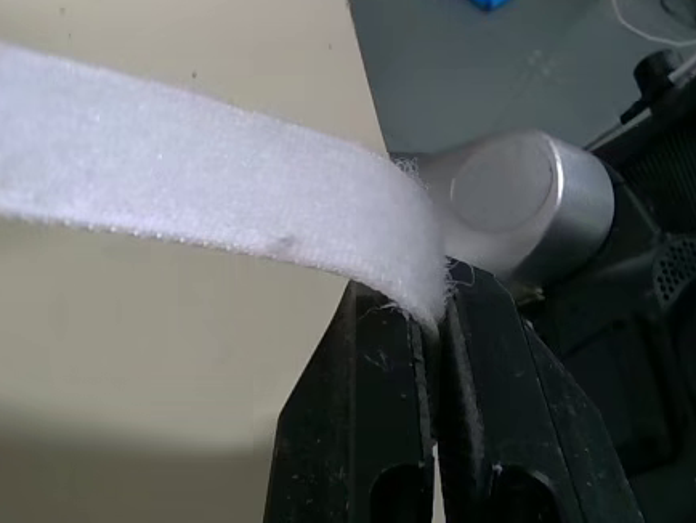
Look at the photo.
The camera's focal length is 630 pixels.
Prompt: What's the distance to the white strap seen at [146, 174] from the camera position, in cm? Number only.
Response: 6.4

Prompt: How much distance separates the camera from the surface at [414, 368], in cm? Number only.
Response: 6.7

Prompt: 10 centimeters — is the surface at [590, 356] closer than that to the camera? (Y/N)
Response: N

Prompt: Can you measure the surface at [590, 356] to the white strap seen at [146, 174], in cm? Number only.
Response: 25.6

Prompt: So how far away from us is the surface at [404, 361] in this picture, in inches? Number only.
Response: 2.7

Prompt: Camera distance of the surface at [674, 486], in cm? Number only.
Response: 23.6

